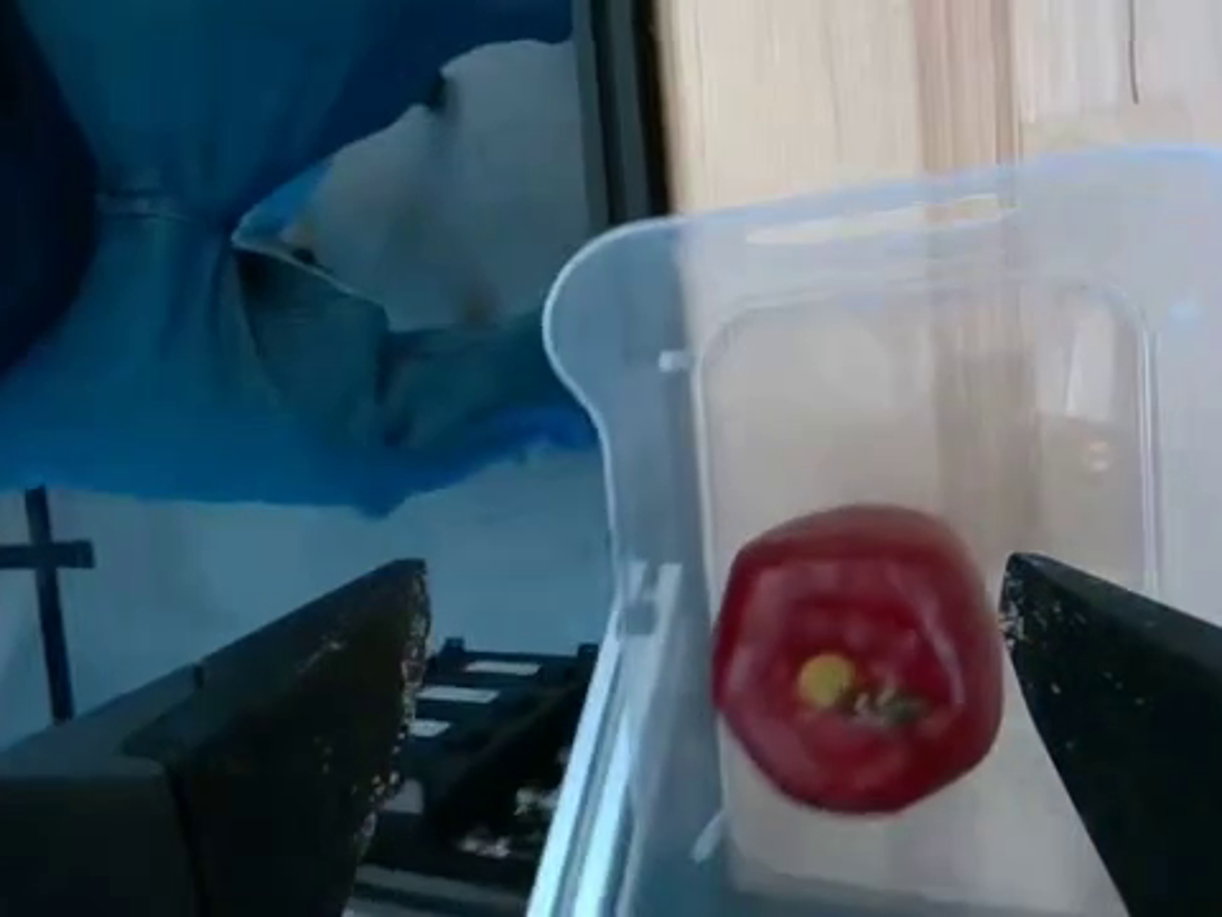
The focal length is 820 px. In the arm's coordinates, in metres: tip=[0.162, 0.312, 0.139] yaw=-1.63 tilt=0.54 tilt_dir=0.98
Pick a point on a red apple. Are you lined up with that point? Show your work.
Red apple: at (859, 655)
Spot straight below the gripper: (851, 511)
Offset right in the image ≈ 0.006 m
Offset up in the image ≈ -0.027 m
Image right, in the arm's axes = (cos(yaw), sin(yaw)) = (cos(-1.63), sin(-1.63)) = (-0.059, -0.998)
Image up, in the arm's axes = (-sin(yaw), cos(yaw)) = (0.998, -0.059)
Move = offset right × image right + offset up × image up = 0.006 × (-0.059, -0.998) + (-0.027) × (0.998, -0.059) = (-0.027, -0.004) m
New position = tip + move = (0.162, 0.312) + (-0.027, -0.004) = (0.135, 0.308) m
Length of the move = √((-0.027)² + (-0.004)²) = 0.027 m
Lined up (within 0.02 m)? 0.027 ≥ 0.02, so no
